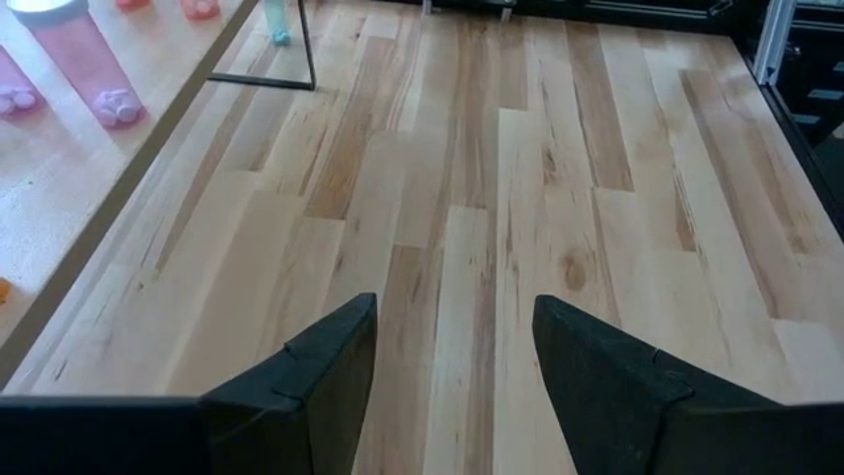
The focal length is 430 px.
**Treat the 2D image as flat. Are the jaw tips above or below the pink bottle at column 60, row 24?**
Below

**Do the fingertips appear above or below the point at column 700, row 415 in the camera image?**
Above

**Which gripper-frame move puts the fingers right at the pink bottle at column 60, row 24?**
Left 16.5 centimeters, then up 8.0 centimeters, then forward 10.2 centimeters

